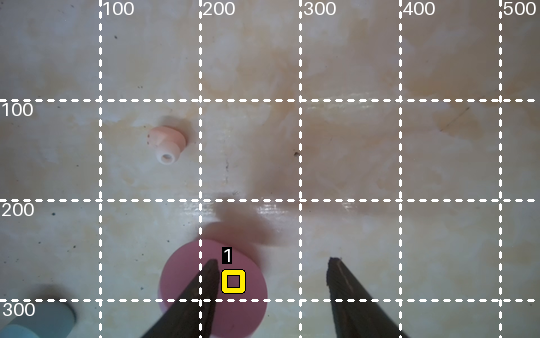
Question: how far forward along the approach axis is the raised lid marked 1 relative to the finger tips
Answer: 0.9 centimetres.

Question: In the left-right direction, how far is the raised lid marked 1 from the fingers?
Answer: Left: 2.3 centimetres.

